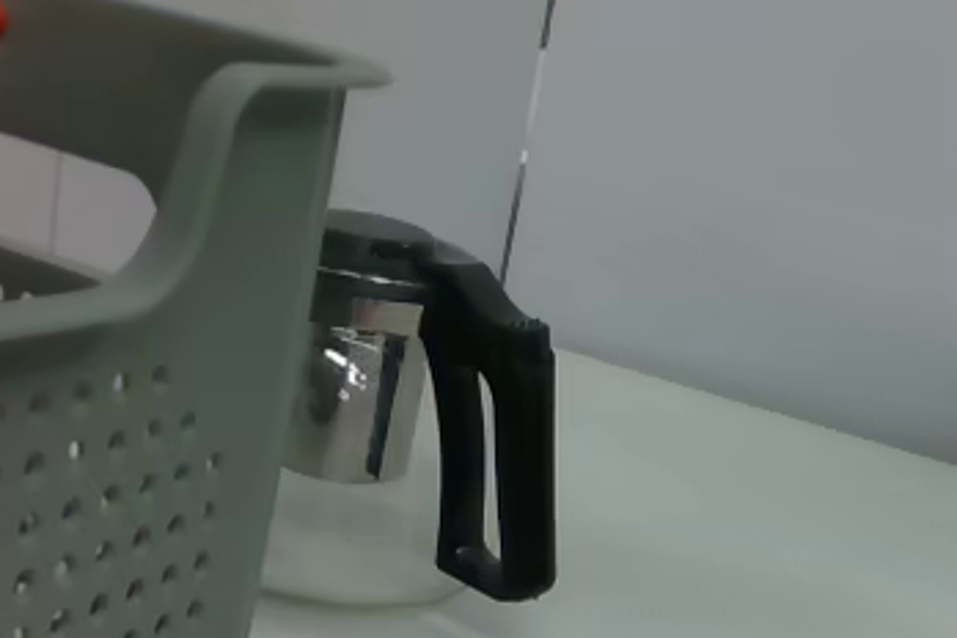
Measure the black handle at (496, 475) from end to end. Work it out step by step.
Actual span ≈ 10.8 cm
Endpoints: (481, 265), (506, 599)
Span in pixels = sqrt((506 - 481)^2 + (599 - 265)^2) = 335 px
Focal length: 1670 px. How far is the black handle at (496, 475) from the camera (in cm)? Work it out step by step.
Distance = focal length * actual span / span in pixels = 1670 * 10.8 / 335 = 53.8 cm
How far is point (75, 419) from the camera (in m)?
0.27
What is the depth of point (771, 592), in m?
0.66
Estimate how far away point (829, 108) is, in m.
0.90
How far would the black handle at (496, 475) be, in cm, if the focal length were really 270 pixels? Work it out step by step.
Distance = focal length * actual span / span in pixels = 270 * 10.8 / 335 = 8.7 cm
